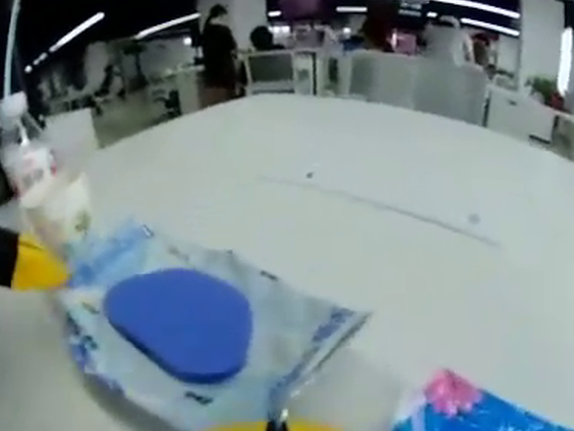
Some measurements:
Query: From this vantage point, how far off is the point at (365, 344)? In metres, please.
Result: 0.177 m.
Query: Can you tell how far the point at (60, 267) is from the camera? In metres, please.
Result: 0.185 m.
Query: How far is it from the point at (140, 248) over to the point at (173, 180)? In metres, please.
Result: 0.195 m.
Query: How far is it from the point at (60, 267) over to the point at (45, 407)? In metres, please.
Result: 0.099 m.
Query: please estimate depth for the point at (45, 407)
In metres, please.
Result: 0.131 m.
Query: What depth does the camera see the point at (531, 273) at? In metres, please.
Result: 0.227 m.
